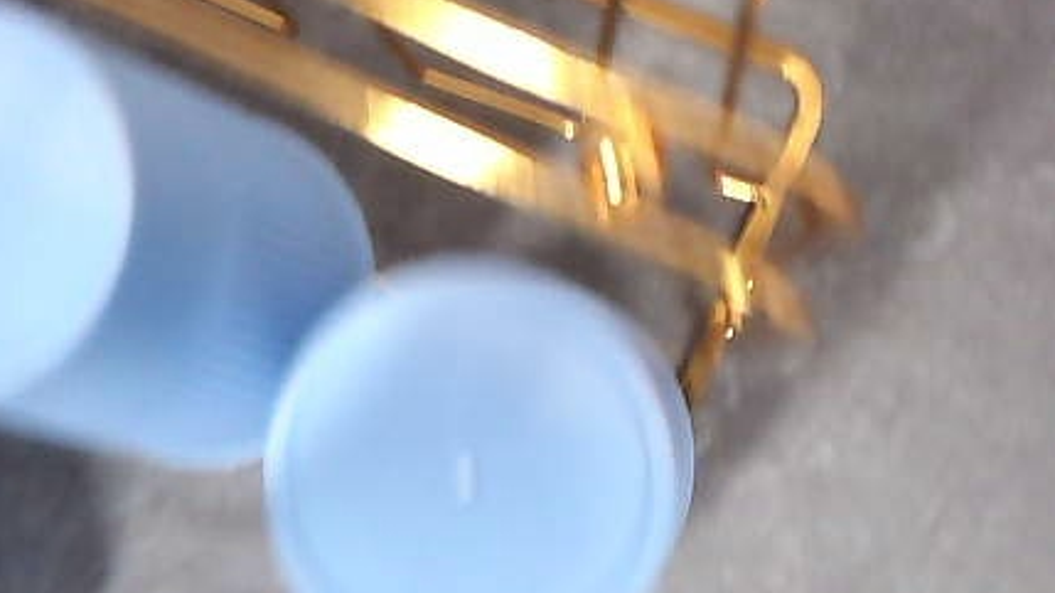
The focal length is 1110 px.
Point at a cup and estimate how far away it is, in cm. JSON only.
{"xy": [480, 444], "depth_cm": 14.9}
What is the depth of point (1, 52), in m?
0.156
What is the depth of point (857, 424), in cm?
27.4
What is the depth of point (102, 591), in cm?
31.6
